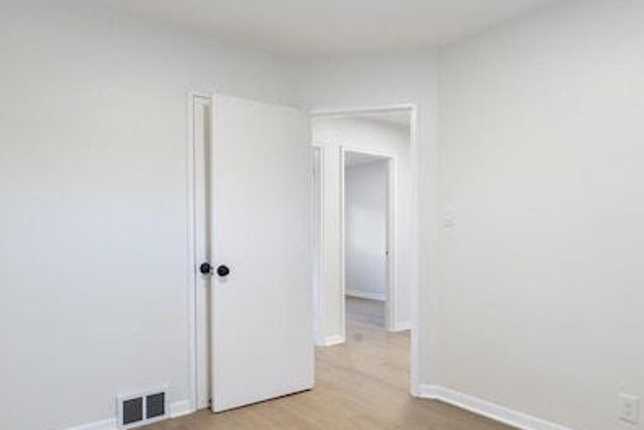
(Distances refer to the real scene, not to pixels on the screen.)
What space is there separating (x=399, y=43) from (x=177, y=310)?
7.54 feet

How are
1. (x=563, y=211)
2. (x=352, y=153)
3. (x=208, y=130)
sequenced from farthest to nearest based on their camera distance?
(x=352, y=153) > (x=208, y=130) > (x=563, y=211)

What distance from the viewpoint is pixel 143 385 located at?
276 centimetres

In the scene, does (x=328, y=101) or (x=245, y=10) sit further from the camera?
(x=328, y=101)

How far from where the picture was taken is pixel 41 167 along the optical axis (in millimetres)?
2464

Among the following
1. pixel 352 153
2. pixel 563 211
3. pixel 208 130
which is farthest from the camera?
pixel 352 153

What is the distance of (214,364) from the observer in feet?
9.69

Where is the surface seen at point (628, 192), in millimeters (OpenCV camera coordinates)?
(1521, -109, 2285)

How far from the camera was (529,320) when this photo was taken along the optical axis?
269 cm

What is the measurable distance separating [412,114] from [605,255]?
1.54 meters

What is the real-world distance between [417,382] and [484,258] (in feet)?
3.27

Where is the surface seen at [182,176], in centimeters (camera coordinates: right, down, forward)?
(-88, -24, 297)

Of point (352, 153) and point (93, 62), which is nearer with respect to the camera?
point (93, 62)

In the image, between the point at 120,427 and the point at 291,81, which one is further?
the point at 291,81

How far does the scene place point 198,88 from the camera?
3.07 metres

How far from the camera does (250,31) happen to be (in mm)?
3037

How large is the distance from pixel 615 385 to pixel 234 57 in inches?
118

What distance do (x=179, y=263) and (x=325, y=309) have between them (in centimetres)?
206

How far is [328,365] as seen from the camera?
3.95 meters

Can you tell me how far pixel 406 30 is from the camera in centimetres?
298

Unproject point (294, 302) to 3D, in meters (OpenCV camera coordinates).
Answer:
(-0.20, 0.64, 3.32)

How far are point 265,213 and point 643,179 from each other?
7.14 feet

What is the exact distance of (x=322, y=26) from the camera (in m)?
2.95
